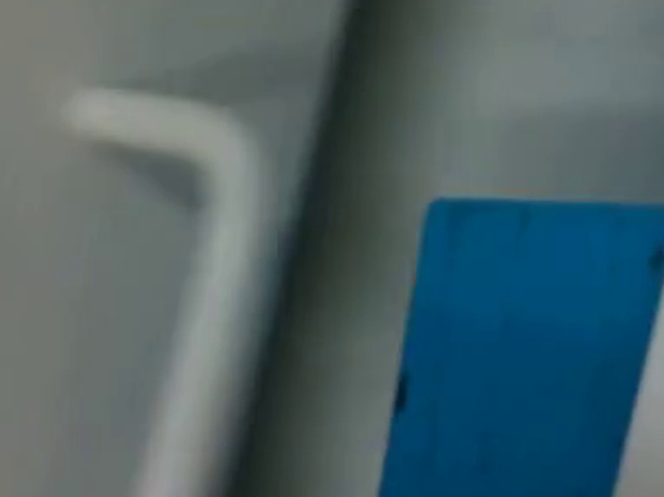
<question>I'd like to know the distance between pixel x=586, y=77 and pixel x=214, y=0. Answer in cm.</question>
<answer>9.6</answer>
<question>I'd like to know the distance between pixel x=590, y=154 and pixel x=118, y=115. Answer in cm.</question>
<answer>11.0</answer>
<question>I'd like to know the distance between pixel x=127, y=295 and pixel x=158, y=80. Answer in cm.</question>
<answer>2.7</answer>
<question>How far into the scene is pixel x=127, y=295, counting from the camera? Answer in cm.</question>
<answer>13.6</answer>
